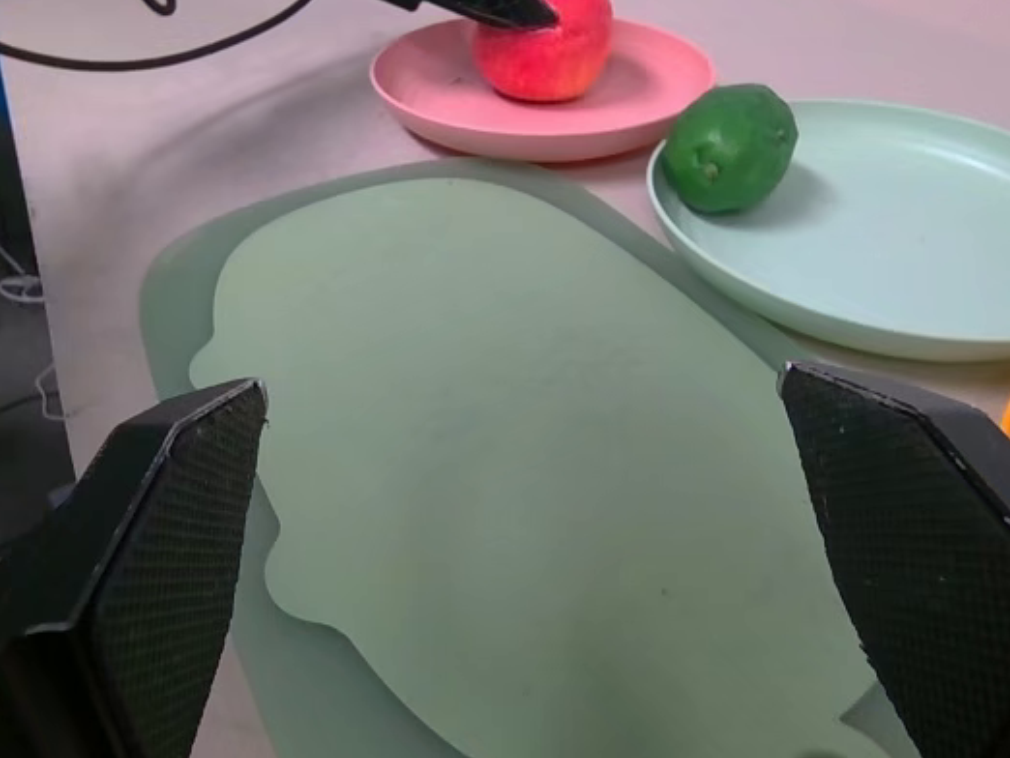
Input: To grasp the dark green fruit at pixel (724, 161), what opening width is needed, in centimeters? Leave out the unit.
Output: 5.9
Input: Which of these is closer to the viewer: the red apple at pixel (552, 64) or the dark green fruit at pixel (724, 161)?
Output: dark green fruit
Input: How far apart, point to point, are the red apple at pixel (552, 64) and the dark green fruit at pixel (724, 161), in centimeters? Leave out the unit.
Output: 12.8
